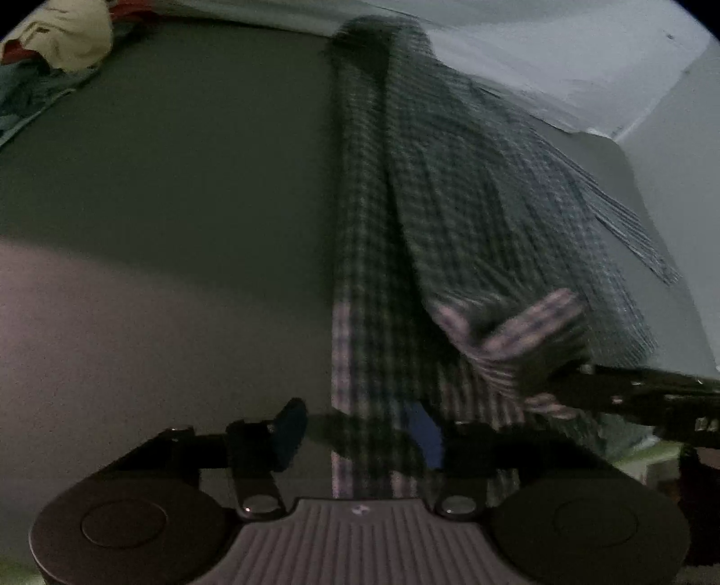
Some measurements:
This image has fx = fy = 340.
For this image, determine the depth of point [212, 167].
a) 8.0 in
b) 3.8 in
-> a)
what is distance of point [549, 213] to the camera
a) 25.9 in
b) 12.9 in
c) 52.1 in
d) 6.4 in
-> b)
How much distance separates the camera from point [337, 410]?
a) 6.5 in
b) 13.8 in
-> a)
